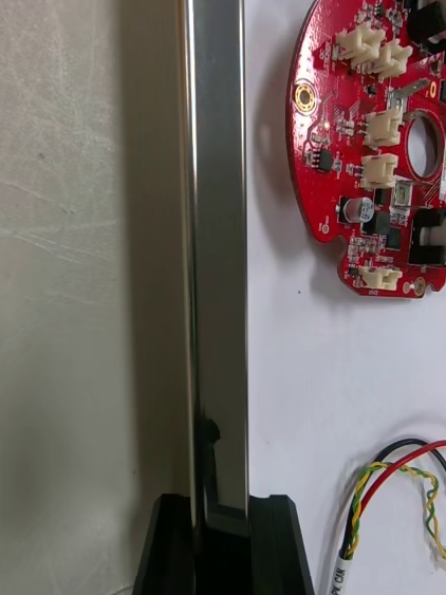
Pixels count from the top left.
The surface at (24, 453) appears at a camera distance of 0.094 metres.
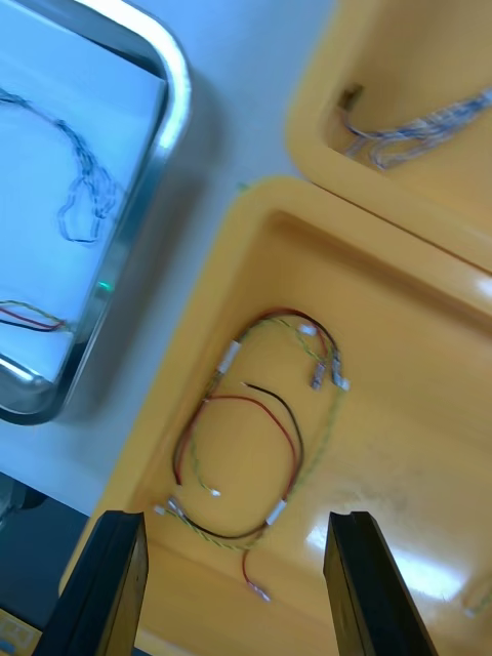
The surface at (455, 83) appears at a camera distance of 0.213 metres.
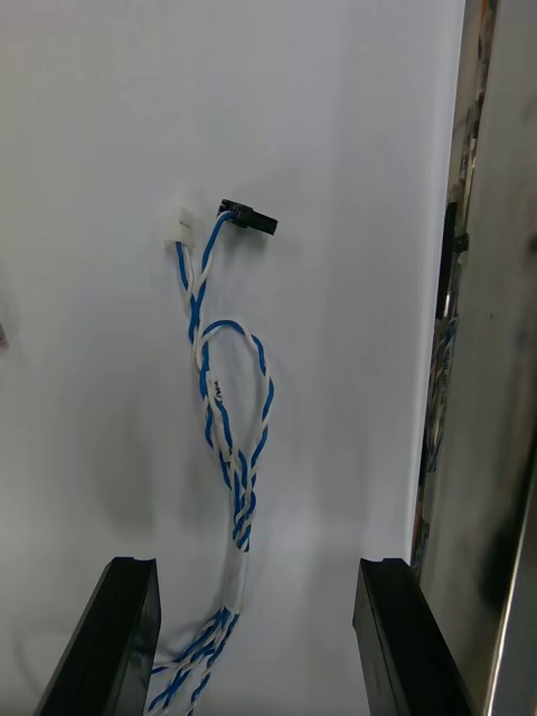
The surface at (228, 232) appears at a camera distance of 0.101 metres.
